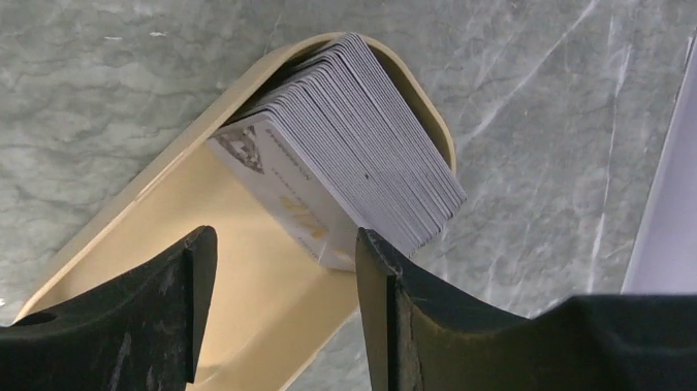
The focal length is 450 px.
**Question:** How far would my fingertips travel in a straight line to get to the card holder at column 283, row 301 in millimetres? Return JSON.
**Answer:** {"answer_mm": 84}

